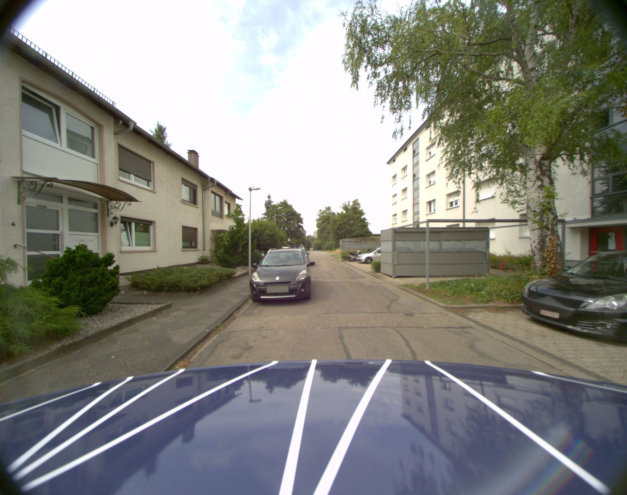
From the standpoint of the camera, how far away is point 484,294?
605cm

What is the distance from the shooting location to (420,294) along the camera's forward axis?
23.2 feet

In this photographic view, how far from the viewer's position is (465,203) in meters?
16.9

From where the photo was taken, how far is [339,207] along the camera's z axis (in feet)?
102

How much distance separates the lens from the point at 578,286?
13.8ft

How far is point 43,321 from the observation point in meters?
2.88

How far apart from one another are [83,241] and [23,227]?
4.66 ft

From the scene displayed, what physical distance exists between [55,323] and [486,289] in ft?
30.3

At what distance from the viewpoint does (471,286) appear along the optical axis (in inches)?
275

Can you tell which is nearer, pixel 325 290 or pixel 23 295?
pixel 23 295

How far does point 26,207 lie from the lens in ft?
17.3

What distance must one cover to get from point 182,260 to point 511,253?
1932cm

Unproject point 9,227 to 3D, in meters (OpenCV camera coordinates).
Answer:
(-6.75, -0.51, 4.87)

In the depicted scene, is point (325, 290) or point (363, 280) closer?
point (325, 290)

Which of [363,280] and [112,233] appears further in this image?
[363,280]

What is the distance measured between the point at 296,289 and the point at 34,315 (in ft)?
13.9

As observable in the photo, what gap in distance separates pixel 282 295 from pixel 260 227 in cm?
2033

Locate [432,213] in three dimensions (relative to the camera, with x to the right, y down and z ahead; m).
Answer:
(11.81, -3.68, 22.01)

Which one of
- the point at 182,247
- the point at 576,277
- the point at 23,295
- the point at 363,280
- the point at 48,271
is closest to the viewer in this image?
the point at 23,295

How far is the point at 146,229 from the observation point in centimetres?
1029

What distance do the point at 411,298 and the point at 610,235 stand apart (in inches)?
378

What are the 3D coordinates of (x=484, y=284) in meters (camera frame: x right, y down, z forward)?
(5.11, 1.03, 6.61)

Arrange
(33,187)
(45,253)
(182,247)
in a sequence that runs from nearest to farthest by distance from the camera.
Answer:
1. (33,187)
2. (45,253)
3. (182,247)
